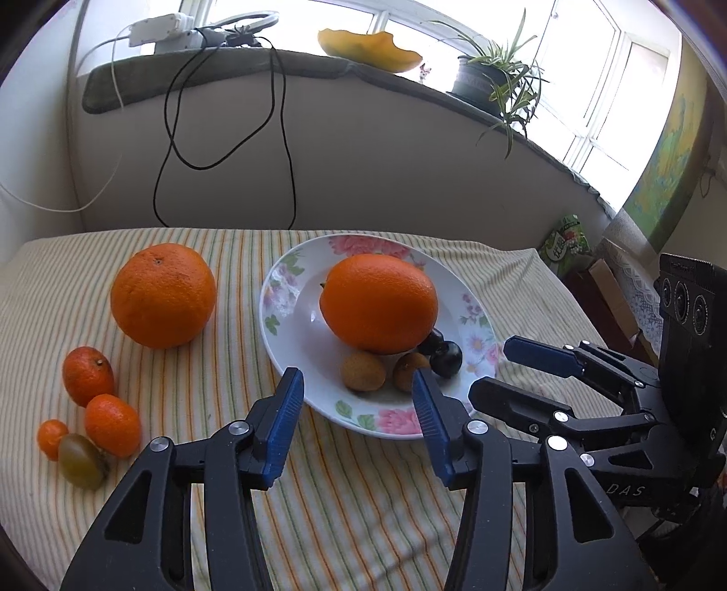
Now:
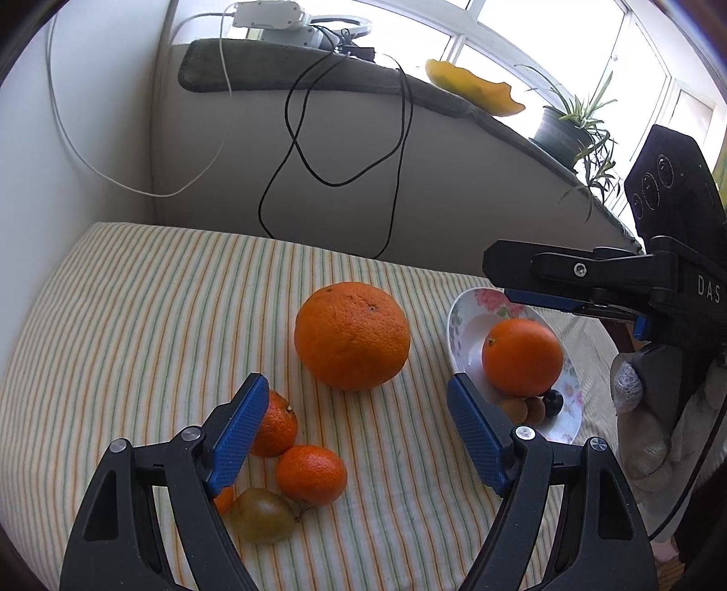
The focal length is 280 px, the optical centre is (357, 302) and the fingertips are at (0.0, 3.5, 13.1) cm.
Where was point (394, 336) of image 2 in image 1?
[171, 284]
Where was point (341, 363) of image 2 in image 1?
[127, 315]
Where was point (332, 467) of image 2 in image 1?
[119, 414]
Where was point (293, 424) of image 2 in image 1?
[101, 375]
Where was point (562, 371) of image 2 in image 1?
[467, 321]
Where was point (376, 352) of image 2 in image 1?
[151, 300]
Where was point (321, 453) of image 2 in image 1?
[110, 401]
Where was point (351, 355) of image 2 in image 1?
[131, 306]
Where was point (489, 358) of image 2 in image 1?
[325, 303]
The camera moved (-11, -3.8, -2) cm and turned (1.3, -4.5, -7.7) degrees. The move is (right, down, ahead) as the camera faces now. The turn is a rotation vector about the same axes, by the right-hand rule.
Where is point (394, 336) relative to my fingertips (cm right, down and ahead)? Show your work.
In image 1: (171, 284)
Lens distortion: too large to triangulate
Estimated depth ~ 15.7 cm
Right of the camera = (x - centre x) * depth / focal length = (394 - 357) * 15.7 / 280 = 2.1 cm
Down from the camera = (y - centre y) * depth / focal length = (336 - 302) * 15.7 / 280 = 1.9 cm
From the fingertips = (right, down, depth) - fingertips = (2.1, 1.9, 15.7) - (0.0, 3.5, 13.1) = (2.1, -1.6, 2.6) cm
Is that point where the fingertips would close? no
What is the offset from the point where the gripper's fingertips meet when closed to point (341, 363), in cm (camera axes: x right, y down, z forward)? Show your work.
In image 1: (127, 315)
Lens distortion: too large to triangulate
Estimated depth ~ 14.6 cm
Right of the camera = (x - centre x) * depth / focal length = (341 - 357) * 14.6 / 280 = -0.8 cm
Down from the camera = (y - centre y) * depth / focal length = (363 - 302) * 14.6 / 280 = 3.2 cm
From the fingertips = (right, down, depth) - fingertips = (-0.8, 3.2, 14.6) - (0.0, 3.5, 13.1) = (-0.8, -0.3, 1.5) cm
Is that point where the fingertips would close? no
